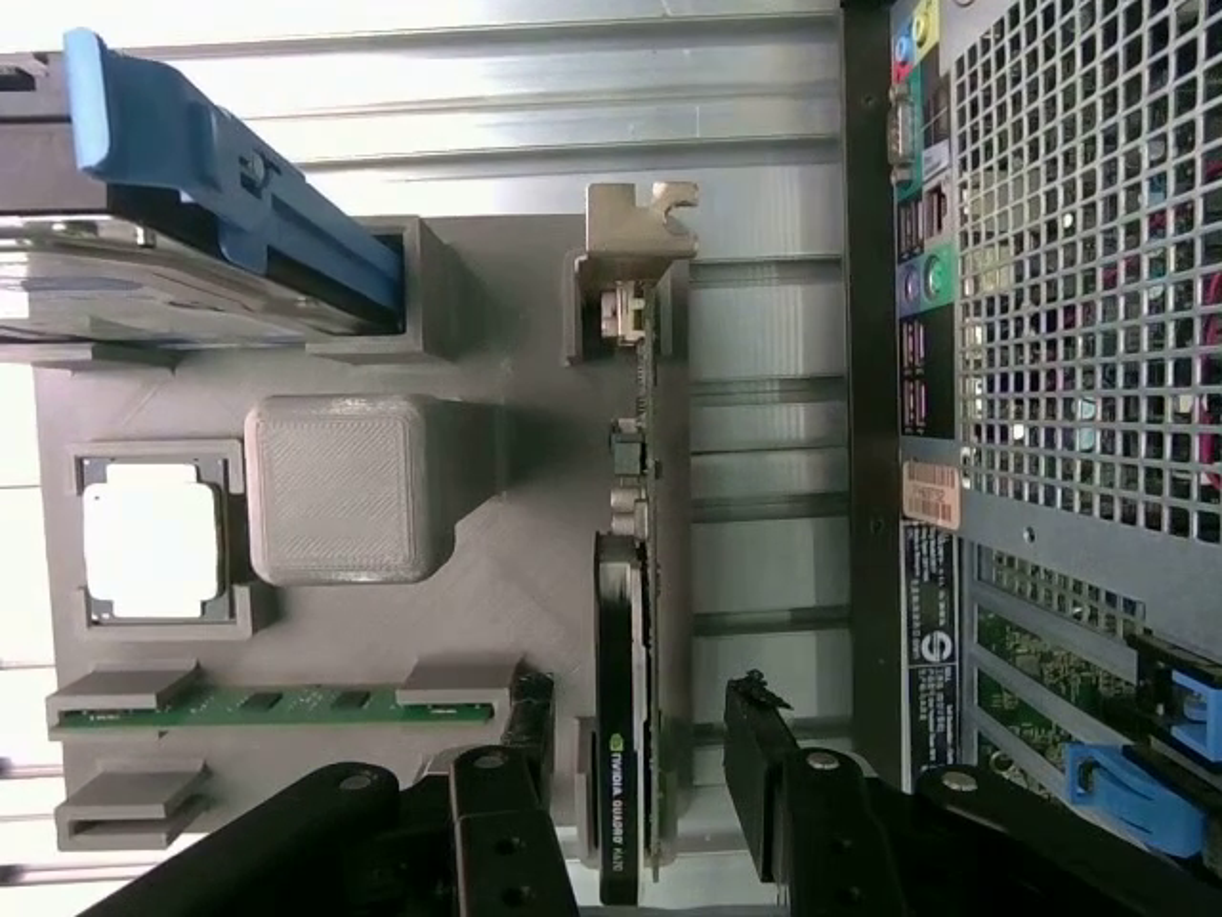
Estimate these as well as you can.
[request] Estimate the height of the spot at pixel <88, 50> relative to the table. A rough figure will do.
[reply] roughly 17 cm
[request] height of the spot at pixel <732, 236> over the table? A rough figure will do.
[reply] roughly 0 cm
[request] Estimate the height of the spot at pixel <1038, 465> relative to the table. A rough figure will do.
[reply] roughly 9 cm
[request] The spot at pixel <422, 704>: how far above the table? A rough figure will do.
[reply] roughly 3 cm
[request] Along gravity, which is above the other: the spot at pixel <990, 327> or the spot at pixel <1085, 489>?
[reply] the spot at pixel <1085, 489>
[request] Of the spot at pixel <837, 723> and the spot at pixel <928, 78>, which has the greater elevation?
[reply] the spot at pixel <928, 78>
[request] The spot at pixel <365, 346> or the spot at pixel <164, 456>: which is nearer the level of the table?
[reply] the spot at pixel <164, 456>
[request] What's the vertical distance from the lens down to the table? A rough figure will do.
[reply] roughly 26 cm
